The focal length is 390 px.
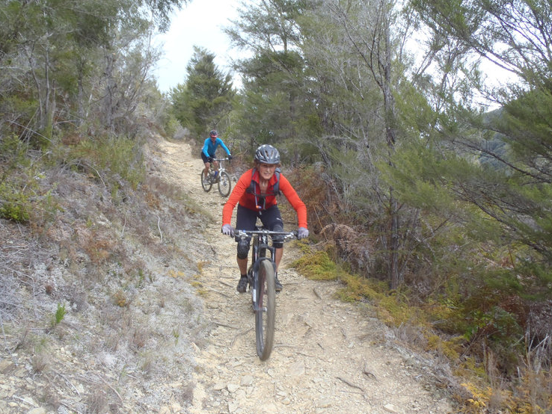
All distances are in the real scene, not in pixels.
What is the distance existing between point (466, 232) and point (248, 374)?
10.1 feet

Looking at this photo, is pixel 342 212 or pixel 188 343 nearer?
pixel 188 343

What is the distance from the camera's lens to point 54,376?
2946mm

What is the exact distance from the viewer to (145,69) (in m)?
12.8

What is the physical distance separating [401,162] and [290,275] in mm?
3098

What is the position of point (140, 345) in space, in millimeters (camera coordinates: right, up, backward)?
(-1378, -1408, -3912)

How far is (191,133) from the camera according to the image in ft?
95.8

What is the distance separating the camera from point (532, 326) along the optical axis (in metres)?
4.80

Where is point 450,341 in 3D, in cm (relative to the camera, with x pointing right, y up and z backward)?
(212, -164, -471)

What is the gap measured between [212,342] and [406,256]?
10.9ft

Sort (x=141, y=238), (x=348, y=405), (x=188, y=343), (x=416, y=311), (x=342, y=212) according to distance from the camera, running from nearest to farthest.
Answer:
(x=348, y=405) < (x=188, y=343) < (x=416, y=311) < (x=141, y=238) < (x=342, y=212)

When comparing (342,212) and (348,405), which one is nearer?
(348,405)

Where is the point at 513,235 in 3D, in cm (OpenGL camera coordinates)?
(267, -32, -435)

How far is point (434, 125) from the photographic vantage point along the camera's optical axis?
509 centimetres

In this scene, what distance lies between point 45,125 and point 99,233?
9.65 feet

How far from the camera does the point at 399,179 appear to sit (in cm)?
505

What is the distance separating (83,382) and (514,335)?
4.84 m

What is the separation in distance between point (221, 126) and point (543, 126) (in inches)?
942

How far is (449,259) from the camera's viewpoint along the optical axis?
220 inches

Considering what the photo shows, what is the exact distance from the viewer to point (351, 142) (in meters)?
7.16

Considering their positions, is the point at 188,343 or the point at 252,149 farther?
the point at 252,149

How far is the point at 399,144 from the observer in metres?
5.88

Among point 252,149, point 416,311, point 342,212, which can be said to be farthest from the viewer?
point 252,149
